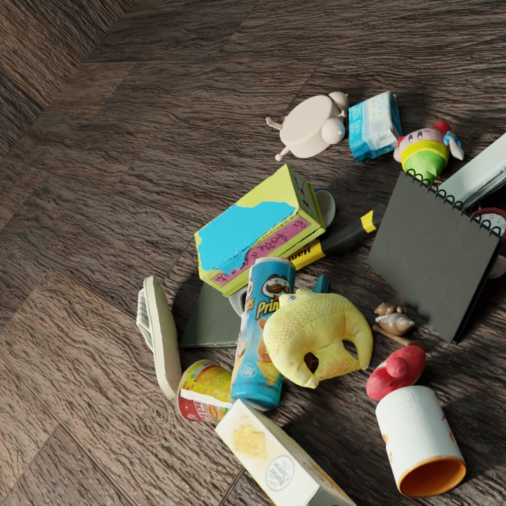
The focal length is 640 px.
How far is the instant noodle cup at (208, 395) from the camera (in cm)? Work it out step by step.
Edge pixels: (204, 359), (204, 422)
Actual span ≈ 9.7 cm
Span in the image = 422 - 359 = 63 px
Distance = focal length × actual span / span in the image = 640 × 9.7 / 63 = 98.5 cm
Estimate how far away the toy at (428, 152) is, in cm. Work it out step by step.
Edge pixels: (403, 170), (453, 132)
Actual span ≈ 10.3 cm
Span in the image = √((453 - 403)² + (170 - 132)²) = 63 px
Distance = focal length × actual span / span in the image = 640 × 10.3 / 63 = 104.6 cm
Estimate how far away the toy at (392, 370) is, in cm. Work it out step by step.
Edge pixels: (365, 387), (425, 357)
Actual span ≈ 8.6 cm
Span in the image = √((425 - 365)² + (387 - 357)²) = 67 px
Distance = focal length × actual span / span in the image = 640 × 8.6 / 67 = 82.1 cm
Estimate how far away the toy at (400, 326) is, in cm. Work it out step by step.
Edge pixels: (374, 324), (428, 350)
Actual span ≈ 8.7 cm
Span in the image = √((428 - 374)² + (350 - 324)²) = 60 px
Distance = focal length × actual span / span in the image = 640 × 8.7 / 60 = 92.8 cm
